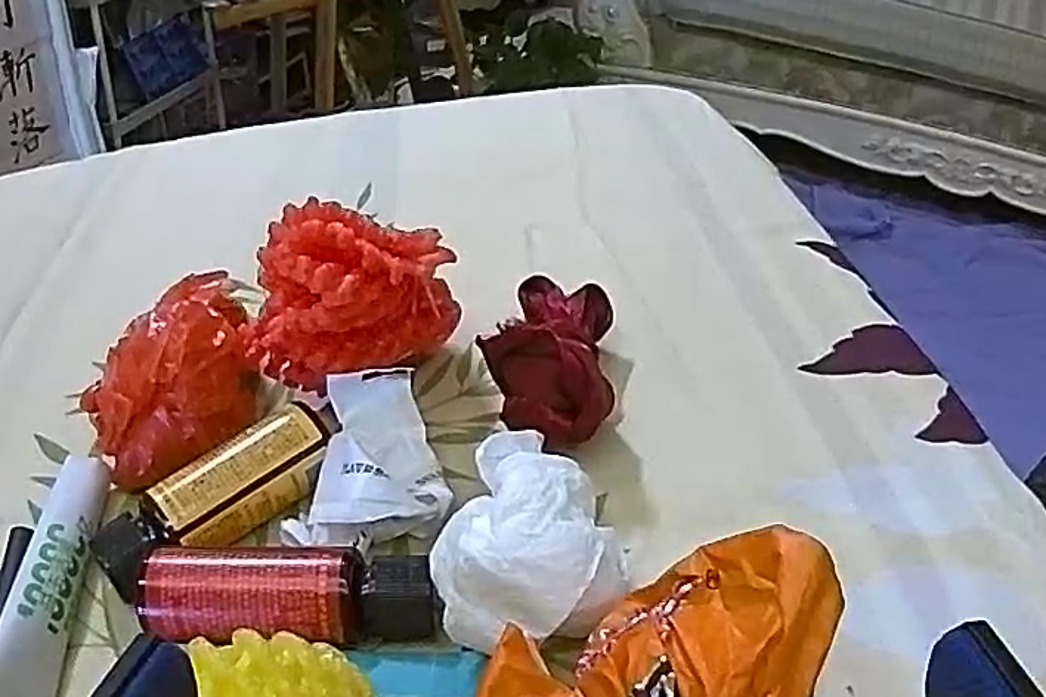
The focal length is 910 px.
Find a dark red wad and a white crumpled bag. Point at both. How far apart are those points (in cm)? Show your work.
Dark red wad: pixel (554, 361), depth ≈ 24.2 cm
White crumpled bag: pixel (525, 538), depth ≈ 19.0 cm
Offset across the image ≈ 4.0 cm
Depth offset = 24.2 - 19.0 = 5.2 cm
Distance = √(offset across the image² + depth offset²) = √(4.0² + 5.2²) = 6.6 cm
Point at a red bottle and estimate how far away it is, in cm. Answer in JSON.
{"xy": [266, 595], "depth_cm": 19.5}
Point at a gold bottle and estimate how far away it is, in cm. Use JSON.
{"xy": [237, 467], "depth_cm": 22.7}
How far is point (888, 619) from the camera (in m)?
0.210
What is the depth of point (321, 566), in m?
0.199
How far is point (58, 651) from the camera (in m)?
0.196
